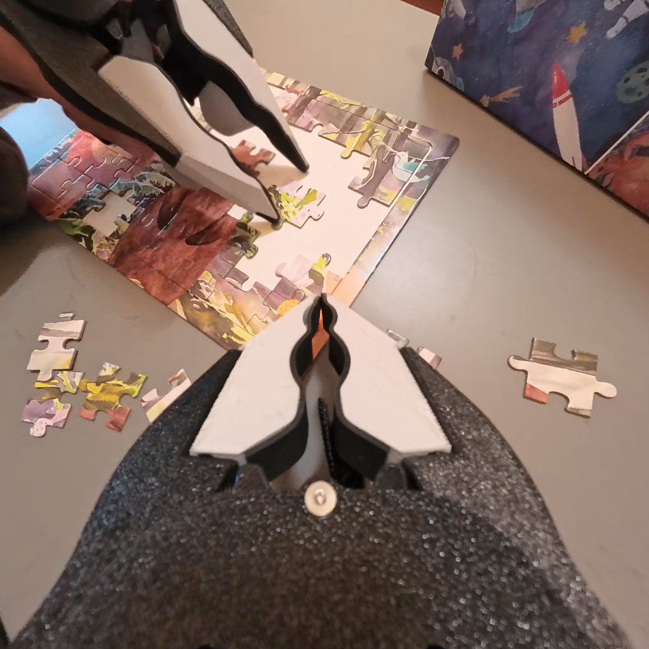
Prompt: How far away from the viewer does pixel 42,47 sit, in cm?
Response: 10.8 centimetres.

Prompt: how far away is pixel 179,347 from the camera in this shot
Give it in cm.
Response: 17.5 centimetres.

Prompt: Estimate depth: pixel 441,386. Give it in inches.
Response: 3.2 inches.

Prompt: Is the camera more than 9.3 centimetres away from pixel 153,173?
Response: Yes.

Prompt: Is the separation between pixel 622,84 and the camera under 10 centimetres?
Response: No.

